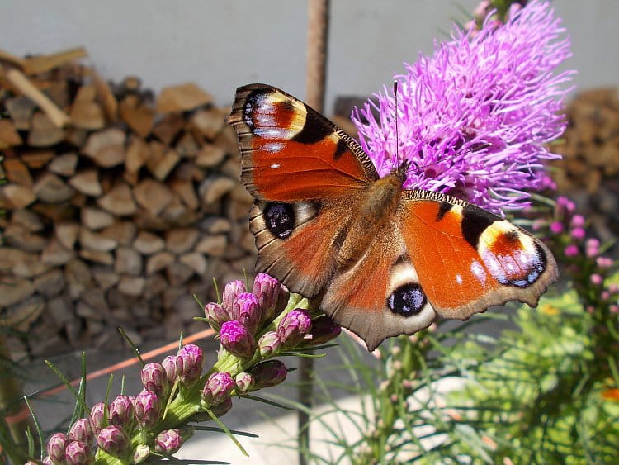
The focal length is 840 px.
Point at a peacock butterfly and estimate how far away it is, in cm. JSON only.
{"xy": [371, 228], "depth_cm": 13.6}
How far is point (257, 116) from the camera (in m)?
0.13
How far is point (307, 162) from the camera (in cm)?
13.3
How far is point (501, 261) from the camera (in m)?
0.12
